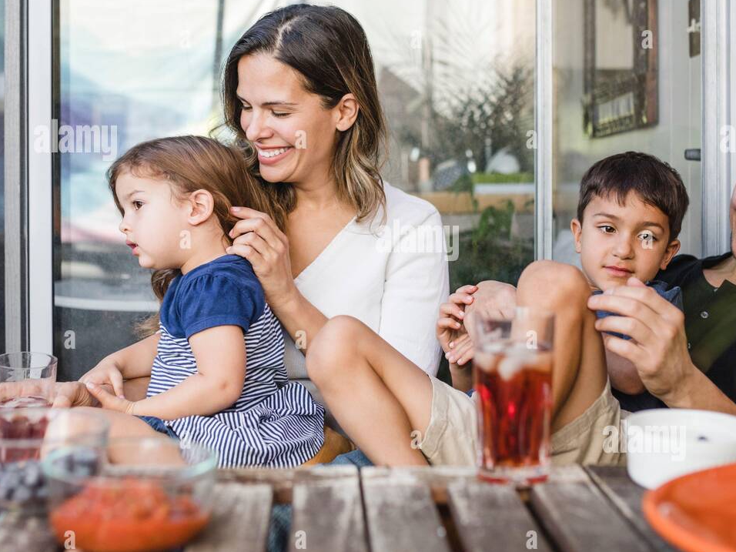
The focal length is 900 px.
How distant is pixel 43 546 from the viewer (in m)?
0.85

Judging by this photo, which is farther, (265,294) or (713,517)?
(265,294)

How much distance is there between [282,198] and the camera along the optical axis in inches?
88.0

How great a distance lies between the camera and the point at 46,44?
281 centimetres

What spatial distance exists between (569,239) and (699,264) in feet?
3.84

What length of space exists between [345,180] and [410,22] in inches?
51.4

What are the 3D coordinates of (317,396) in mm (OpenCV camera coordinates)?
(-117, 283, 2107)

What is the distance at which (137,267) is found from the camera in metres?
3.00

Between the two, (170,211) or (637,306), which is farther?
(170,211)

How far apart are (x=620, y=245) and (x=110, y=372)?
1.15 metres

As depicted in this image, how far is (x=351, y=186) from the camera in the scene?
2221 millimetres

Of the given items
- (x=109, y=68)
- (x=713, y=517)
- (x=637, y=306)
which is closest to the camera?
(x=713, y=517)

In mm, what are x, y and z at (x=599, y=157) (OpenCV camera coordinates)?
(866, -444, 3319)

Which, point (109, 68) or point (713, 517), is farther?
point (109, 68)

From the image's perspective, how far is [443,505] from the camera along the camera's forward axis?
986 millimetres

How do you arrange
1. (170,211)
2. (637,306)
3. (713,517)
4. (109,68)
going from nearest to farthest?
1. (713,517)
2. (637,306)
3. (170,211)
4. (109,68)

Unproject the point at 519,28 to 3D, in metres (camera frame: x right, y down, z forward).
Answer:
(0.56, -0.91, 3.28)

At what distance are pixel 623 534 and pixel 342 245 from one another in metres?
1.41

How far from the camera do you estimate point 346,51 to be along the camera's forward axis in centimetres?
216

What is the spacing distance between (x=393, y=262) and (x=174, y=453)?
4.11 feet

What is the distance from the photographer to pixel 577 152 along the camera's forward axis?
3319 mm

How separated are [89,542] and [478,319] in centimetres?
50

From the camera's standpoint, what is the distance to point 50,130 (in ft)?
9.32
